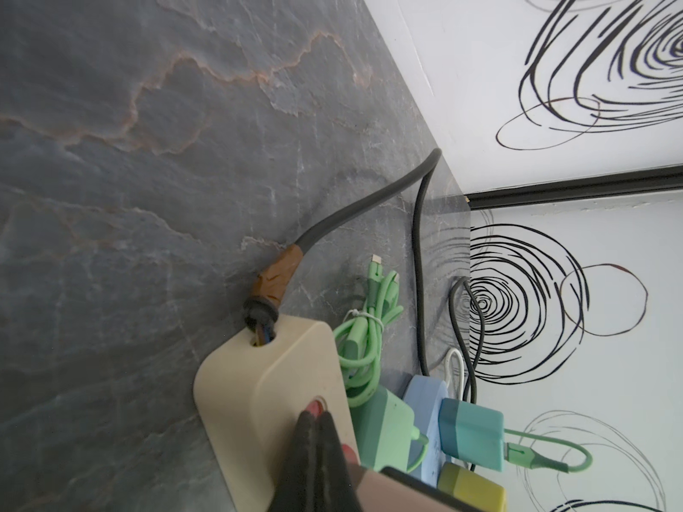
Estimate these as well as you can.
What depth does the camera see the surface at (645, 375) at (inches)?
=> about 20.8 inches
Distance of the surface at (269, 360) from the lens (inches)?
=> about 3.5 inches
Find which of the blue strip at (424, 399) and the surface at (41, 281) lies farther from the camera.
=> the blue strip at (424, 399)
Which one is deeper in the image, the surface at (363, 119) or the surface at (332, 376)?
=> the surface at (363, 119)
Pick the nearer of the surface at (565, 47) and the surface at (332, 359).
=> the surface at (332, 359)
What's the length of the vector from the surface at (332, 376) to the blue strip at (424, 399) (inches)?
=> about 7.0 inches
